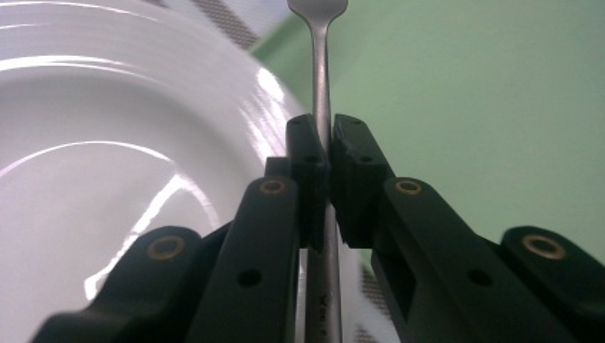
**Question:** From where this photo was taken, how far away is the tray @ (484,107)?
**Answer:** 0.178m

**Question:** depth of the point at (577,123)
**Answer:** 0.188m

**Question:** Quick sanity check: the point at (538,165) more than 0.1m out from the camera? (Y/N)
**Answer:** Y

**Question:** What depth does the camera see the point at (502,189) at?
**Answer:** 0.173m

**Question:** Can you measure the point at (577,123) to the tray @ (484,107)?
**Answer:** 0.064m

